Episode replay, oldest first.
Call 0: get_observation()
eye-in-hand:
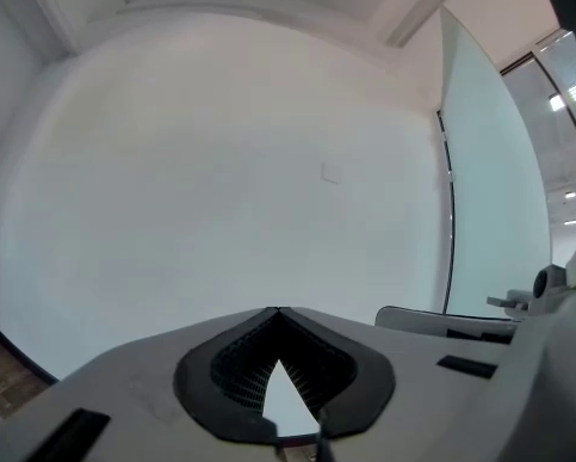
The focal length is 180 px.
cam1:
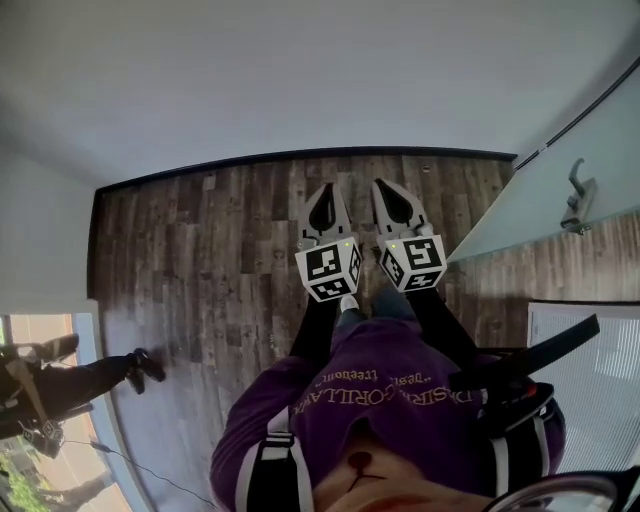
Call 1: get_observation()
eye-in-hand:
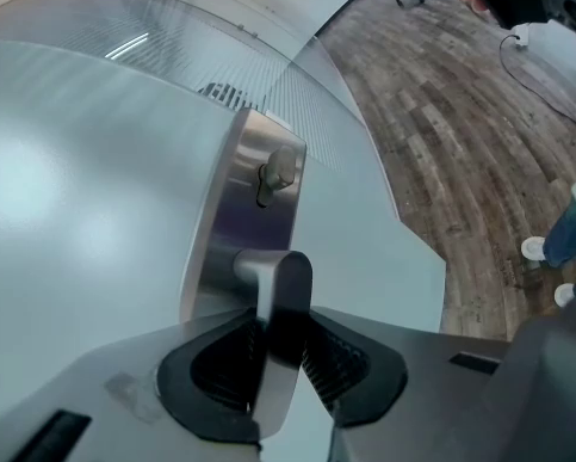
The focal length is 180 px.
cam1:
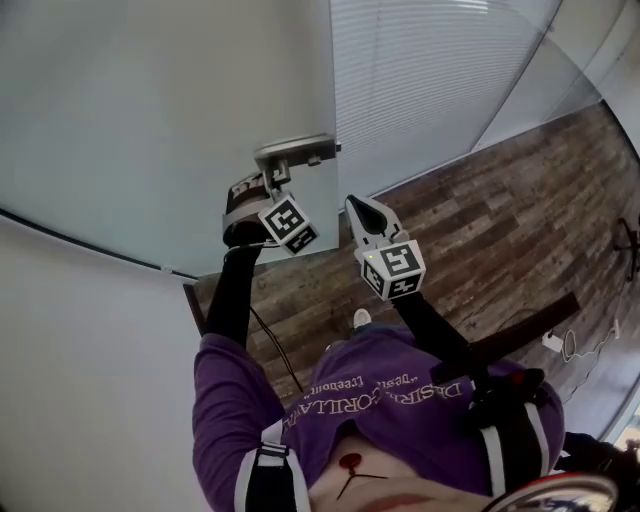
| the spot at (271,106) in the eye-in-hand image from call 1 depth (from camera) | 51.1 cm. |
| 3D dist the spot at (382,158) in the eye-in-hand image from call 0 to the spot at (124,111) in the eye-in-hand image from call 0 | 132.2 cm. |
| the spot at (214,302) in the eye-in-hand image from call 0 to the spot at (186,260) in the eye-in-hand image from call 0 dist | 18.6 cm. |
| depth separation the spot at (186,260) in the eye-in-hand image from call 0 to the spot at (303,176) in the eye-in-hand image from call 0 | 15.2 cm. |
